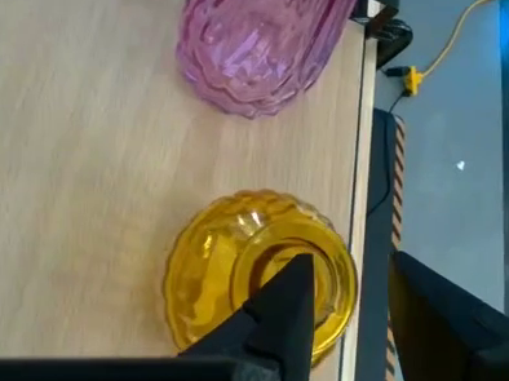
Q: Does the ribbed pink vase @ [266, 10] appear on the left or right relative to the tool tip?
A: For the ribbed pink vase @ [266, 10], it's left.
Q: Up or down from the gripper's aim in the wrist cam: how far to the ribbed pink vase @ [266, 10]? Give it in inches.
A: 2.6 in up in the wrist view.
